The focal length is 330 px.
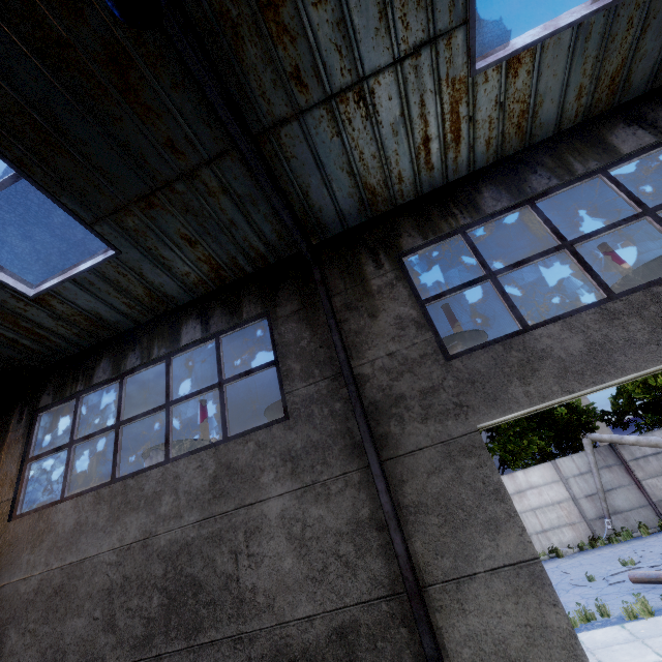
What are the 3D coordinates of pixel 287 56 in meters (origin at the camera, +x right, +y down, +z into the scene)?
(-0.54, -3.36, 4.05)

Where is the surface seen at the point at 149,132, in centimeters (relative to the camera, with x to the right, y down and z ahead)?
(-240, -262, 437)

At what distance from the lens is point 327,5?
3775 millimetres

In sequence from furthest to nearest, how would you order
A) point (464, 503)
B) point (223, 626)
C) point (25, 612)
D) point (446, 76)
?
point (25, 612) > point (446, 76) > point (223, 626) > point (464, 503)

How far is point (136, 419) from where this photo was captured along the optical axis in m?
6.00

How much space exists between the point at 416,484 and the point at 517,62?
5879 millimetres

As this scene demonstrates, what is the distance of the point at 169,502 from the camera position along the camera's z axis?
5.01 meters

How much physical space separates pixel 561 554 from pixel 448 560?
16.1 meters

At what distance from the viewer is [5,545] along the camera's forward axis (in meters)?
5.66

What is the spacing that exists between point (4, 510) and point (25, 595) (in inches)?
66.7

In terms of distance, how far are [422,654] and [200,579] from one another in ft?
9.35

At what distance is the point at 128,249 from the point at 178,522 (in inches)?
174

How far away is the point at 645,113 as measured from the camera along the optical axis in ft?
17.1

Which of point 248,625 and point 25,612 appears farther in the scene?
point 25,612

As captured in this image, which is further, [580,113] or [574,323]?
[580,113]

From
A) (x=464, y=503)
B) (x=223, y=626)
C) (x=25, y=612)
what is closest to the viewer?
(x=464, y=503)

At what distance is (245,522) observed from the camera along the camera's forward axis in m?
4.50

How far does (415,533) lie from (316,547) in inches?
48.8

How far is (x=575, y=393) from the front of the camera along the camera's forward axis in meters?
3.91

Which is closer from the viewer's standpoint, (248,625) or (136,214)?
(248,625)

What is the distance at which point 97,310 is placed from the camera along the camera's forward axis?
6504 millimetres

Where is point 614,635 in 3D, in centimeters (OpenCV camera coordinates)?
(623, 668, 726)

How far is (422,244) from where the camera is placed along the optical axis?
5590mm
